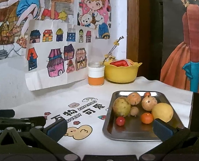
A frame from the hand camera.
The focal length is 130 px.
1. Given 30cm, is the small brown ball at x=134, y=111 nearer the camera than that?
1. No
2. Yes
1
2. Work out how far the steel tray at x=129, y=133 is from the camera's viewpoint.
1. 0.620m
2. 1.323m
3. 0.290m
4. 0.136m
3
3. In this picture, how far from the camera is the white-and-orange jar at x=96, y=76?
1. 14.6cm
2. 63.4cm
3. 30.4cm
2
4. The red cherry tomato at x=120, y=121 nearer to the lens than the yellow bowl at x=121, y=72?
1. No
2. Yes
2
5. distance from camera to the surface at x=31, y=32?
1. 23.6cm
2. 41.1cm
2
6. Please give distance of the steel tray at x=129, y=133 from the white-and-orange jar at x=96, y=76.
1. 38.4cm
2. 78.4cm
1
